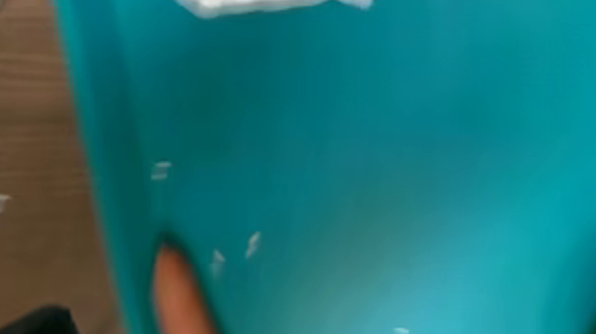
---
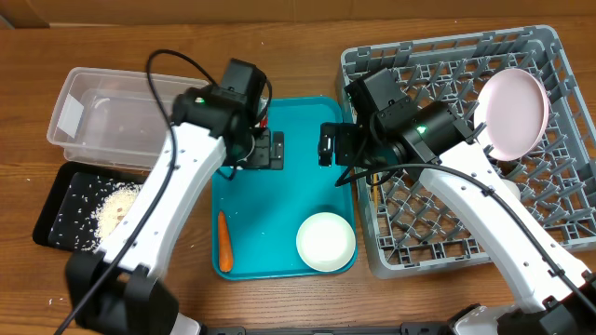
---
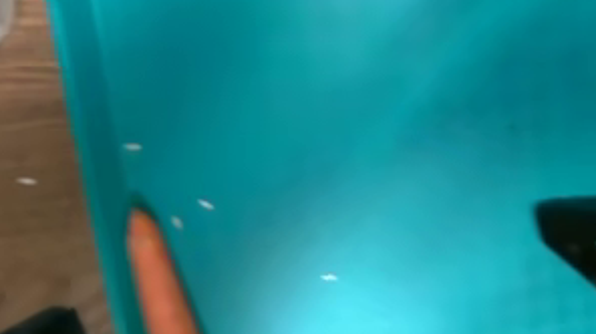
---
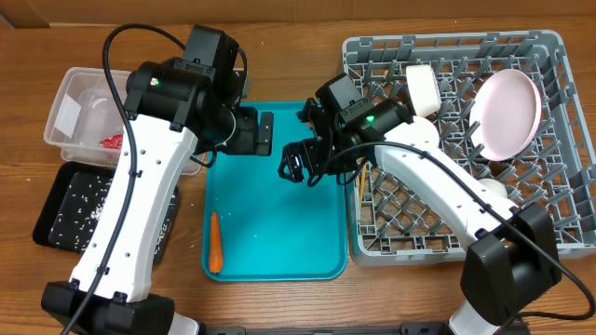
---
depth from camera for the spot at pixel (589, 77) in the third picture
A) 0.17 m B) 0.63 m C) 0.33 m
C
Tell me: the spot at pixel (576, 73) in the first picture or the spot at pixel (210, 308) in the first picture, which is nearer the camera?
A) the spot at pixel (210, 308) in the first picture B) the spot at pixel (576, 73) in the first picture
B
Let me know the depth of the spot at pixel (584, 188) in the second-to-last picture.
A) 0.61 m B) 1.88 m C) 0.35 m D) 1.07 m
C
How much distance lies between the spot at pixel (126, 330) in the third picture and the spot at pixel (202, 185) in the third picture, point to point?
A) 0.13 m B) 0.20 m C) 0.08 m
C
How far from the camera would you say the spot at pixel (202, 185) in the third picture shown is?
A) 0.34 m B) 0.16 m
A
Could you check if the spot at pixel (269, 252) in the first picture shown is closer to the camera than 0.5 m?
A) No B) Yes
B
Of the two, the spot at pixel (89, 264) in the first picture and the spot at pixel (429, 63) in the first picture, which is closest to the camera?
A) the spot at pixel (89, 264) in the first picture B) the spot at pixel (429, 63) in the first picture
B
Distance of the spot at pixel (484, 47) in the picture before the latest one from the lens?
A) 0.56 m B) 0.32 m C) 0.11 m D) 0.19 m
B
